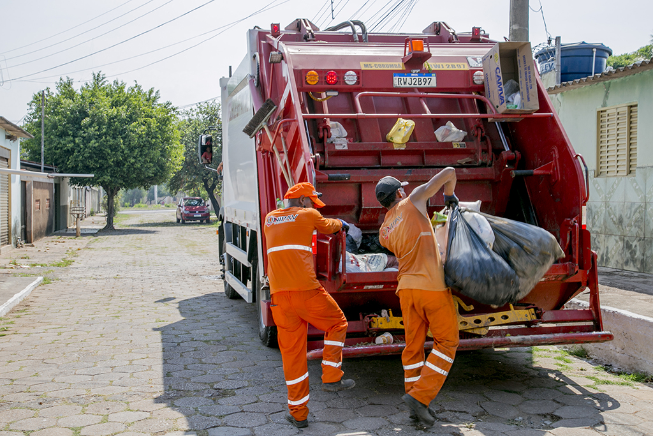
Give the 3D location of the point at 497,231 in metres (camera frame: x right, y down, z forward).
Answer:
(1.10, 0.09, 3.82)

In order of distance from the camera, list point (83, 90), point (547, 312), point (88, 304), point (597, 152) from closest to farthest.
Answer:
point (547, 312) < point (88, 304) < point (597, 152) < point (83, 90)

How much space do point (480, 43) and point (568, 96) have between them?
5459 mm

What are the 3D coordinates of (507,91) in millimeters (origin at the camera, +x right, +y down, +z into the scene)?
(1499, -1043, 4891)

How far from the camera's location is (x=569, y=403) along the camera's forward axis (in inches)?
156

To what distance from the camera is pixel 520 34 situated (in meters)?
7.36

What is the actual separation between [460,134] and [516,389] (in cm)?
213

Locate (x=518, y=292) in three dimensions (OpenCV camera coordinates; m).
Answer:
(1.20, 0.47, 3.69)

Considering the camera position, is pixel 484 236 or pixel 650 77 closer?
pixel 484 236

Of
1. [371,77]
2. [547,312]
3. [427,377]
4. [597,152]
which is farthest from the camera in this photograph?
[597,152]

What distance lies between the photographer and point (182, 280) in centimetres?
1034

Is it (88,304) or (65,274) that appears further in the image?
(65,274)

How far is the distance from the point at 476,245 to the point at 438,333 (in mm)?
588

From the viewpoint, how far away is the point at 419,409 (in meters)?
3.51

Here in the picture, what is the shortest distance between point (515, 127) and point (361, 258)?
193 cm

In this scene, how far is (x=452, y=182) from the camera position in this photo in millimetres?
3756

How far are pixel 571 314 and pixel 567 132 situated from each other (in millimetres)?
6888

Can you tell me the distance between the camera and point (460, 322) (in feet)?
13.1

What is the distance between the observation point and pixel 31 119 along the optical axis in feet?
84.3

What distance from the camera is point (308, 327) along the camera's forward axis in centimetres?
429

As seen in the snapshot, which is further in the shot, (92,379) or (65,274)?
(65,274)

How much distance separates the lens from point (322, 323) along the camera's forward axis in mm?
3785

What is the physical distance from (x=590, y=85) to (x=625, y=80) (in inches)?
27.8
